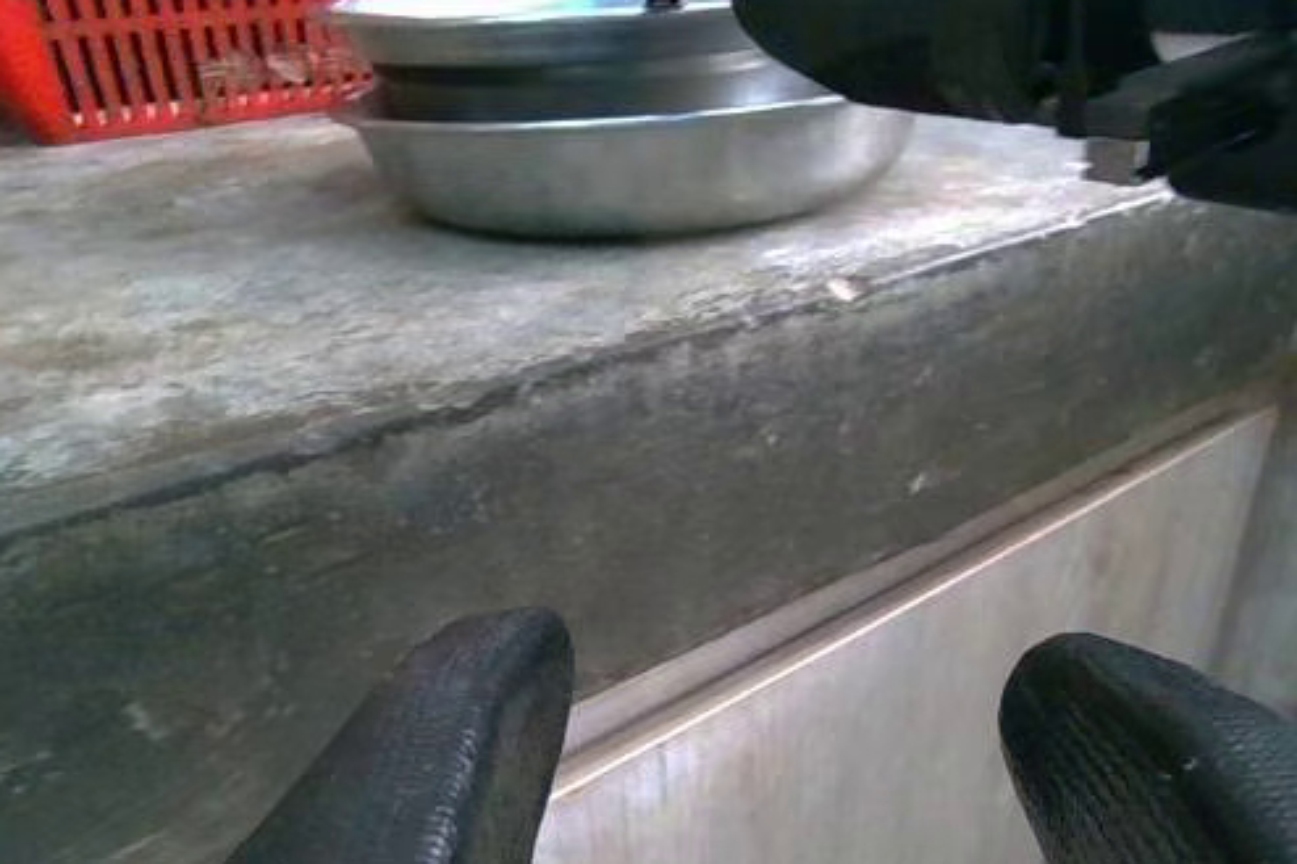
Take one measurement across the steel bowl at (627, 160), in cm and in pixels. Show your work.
Physical size ~ 13.2 cm
Opposite edges: (378, 168), (897, 152)
Apparent size = sqrt((897 - 378)**2 + (168 - 152)**2) = 519 px
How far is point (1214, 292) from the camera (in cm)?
32.5
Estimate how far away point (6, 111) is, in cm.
41.0
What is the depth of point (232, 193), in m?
0.329
